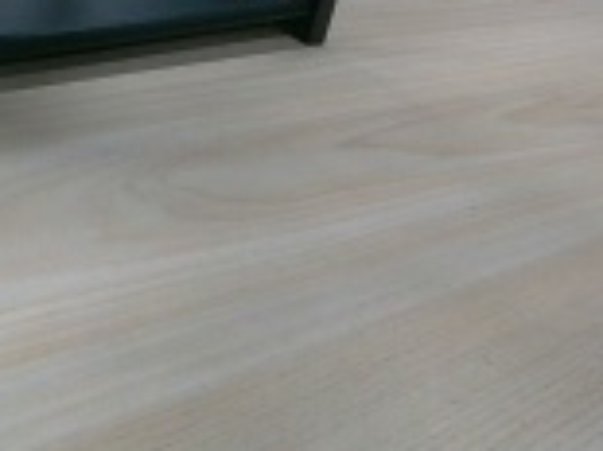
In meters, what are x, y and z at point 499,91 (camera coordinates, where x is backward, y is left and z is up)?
(-0.361, -0.081, 0.056)

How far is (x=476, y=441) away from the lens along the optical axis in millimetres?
188

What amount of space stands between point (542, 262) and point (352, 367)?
86 millimetres

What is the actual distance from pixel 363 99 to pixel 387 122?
0.052 ft

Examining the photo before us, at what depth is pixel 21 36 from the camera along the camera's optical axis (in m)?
0.259

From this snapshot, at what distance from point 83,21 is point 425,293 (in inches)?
6.17

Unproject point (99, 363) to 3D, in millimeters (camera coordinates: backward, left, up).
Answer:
(-175, 42, -29)

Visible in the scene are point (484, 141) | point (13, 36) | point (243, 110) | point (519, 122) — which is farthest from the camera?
point (519, 122)

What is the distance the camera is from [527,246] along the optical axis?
261 mm

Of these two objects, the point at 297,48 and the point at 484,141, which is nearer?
the point at 484,141

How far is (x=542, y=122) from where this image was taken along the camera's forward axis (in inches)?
13.63

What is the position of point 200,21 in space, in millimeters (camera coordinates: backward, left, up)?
(-311, 38, 77)

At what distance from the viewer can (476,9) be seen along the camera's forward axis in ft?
1.485

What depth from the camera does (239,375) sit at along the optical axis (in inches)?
7.25

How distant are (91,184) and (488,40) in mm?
248

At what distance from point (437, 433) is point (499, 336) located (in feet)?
0.142

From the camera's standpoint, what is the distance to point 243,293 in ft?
0.680

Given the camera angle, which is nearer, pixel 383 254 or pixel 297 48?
pixel 383 254

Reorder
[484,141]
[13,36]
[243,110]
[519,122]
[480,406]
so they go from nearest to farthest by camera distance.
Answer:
[480,406], [13,36], [243,110], [484,141], [519,122]

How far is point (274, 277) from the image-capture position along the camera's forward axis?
21.5 centimetres

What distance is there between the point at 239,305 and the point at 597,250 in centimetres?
12.4

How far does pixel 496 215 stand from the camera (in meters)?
0.272

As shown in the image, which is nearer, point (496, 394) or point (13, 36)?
point (496, 394)
